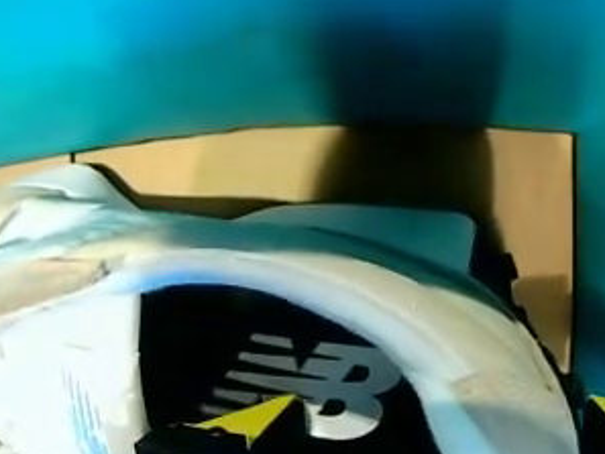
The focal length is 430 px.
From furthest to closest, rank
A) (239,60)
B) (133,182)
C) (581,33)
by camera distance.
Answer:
(133,182) > (239,60) > (581,33)

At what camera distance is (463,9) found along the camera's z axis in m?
0.070

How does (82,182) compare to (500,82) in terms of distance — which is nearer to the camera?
(500,82)

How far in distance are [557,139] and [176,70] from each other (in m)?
0.132

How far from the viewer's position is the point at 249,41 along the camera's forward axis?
0.294 feet

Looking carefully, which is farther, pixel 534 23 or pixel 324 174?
pixel 324 174

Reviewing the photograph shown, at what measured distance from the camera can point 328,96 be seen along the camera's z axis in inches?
4.87

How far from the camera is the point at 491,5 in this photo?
66 mm

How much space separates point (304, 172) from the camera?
0.511 ft

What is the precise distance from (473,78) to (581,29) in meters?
0.036

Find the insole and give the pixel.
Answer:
(306, 367)

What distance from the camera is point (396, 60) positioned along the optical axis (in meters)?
0.096

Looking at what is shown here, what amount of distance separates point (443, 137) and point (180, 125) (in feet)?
0.313

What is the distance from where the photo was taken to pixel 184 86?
0.114 metres

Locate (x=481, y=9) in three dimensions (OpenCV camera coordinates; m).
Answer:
(0.030, -0.042, 0.068)

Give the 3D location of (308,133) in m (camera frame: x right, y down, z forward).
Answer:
(0.001, -0.034, 0.155)

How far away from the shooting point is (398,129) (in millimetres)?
148

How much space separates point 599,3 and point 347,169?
4.13 inches
